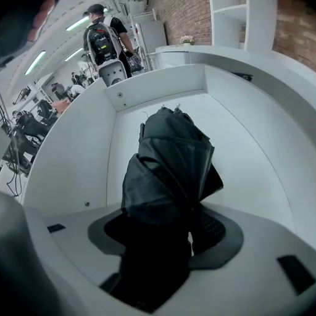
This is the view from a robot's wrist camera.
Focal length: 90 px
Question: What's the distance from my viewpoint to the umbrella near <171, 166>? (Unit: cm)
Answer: 8.1 centimetres

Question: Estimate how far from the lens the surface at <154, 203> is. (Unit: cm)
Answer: 7.2 centimetres

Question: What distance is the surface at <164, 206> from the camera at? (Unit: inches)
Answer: 2.8 inches

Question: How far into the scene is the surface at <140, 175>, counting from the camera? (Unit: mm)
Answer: 79 millimetres

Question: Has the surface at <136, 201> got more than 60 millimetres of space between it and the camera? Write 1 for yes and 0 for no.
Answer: 1

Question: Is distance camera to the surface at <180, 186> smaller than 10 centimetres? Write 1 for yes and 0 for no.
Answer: 1

